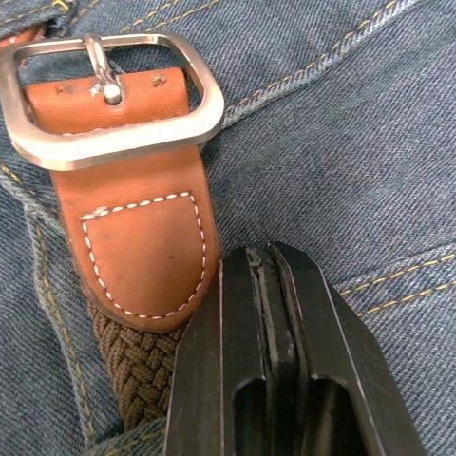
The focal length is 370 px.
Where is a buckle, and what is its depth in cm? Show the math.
Position in the image: (61, 152)
Endpoints: (3, 112), (217, 84)
Size in the image = sqrt((217 - 3)**2 + (112 - 84)**2) = 216 px
Real size ~ 5.1 cm
Depth = focal length * real size / size in the image = 370 * 5.1 / 216 = 8.7 cm
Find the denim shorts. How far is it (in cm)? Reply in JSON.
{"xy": [377, 147], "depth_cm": 9.8}
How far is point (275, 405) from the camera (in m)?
0.060
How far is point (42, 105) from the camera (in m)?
0.086
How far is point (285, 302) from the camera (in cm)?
6.9
